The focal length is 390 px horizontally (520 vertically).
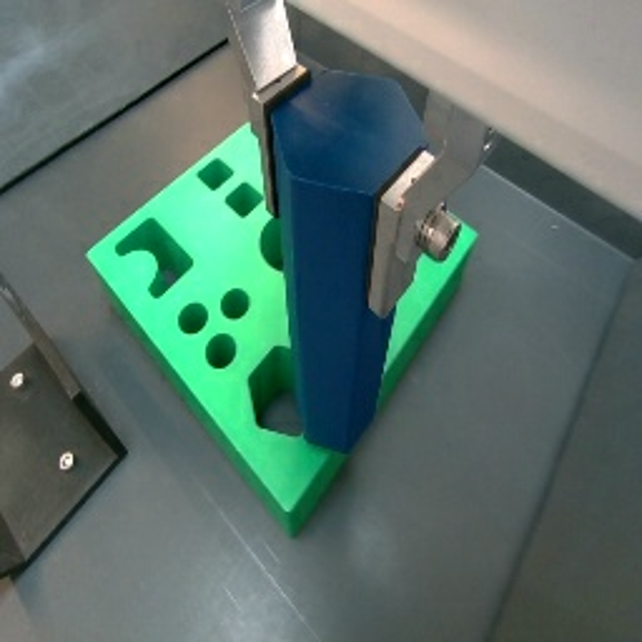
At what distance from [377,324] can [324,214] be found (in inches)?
2.05

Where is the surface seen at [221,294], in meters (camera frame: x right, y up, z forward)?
(-0.070, 0.015, 0.299)

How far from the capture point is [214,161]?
1.220 feet

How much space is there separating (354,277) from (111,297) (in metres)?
0.26

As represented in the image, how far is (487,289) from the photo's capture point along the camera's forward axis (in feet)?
1.20

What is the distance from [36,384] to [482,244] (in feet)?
1.35

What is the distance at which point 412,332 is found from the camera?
0.942 feet

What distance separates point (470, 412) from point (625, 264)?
0.718 ft

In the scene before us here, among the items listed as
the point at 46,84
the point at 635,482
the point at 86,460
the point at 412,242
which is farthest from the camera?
the point at 46,84

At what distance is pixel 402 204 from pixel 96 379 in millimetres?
300

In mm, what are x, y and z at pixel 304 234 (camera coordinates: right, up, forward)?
(-3, 22, 133)

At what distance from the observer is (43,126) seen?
440 mm

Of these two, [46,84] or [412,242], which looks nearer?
[412,242]

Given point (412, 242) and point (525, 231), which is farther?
point (525, 231)

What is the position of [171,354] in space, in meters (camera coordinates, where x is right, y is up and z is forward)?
(-0.100, -0.018, 0.276)

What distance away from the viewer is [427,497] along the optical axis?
0.28m

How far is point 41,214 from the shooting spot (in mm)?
407

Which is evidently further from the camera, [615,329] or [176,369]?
[615,329]

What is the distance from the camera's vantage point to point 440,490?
285 mm

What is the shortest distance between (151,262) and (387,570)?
0.811 ft

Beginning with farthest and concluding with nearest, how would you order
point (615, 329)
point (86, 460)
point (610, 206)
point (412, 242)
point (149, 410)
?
point (610, 206)
point (615, 329)
point (149, 410)
point (86, 460)
point (412, 242)

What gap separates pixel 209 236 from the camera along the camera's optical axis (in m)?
0.33

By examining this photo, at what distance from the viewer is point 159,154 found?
0.45 metres
